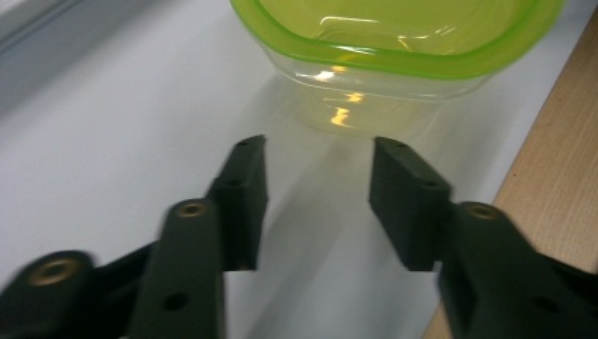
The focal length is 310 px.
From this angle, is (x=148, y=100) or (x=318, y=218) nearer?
(x=318, y=218)

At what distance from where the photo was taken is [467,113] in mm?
148

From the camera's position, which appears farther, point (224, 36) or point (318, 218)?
point (224, 36)

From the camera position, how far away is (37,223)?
12.9 cm

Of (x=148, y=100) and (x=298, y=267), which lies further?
(x=148, y=100)

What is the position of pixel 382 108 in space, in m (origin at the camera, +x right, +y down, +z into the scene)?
(0.041, -0.030, 0.150)

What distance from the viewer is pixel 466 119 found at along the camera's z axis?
147 millimetres

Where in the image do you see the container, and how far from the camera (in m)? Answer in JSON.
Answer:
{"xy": [395, 43], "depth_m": 0.166}

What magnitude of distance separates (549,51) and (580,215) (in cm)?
8.7

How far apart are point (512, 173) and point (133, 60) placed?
20.7 cm

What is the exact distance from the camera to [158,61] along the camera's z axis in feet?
0.54

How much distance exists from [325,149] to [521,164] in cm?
10.1

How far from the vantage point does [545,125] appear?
0.536ft

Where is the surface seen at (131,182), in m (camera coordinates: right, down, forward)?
(-0.075, 0.006, 0.136)

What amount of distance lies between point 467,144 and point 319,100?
0.238 feet

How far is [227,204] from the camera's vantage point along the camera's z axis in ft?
0.26

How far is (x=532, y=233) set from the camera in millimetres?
140

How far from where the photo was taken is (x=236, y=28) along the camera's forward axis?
0.570ft
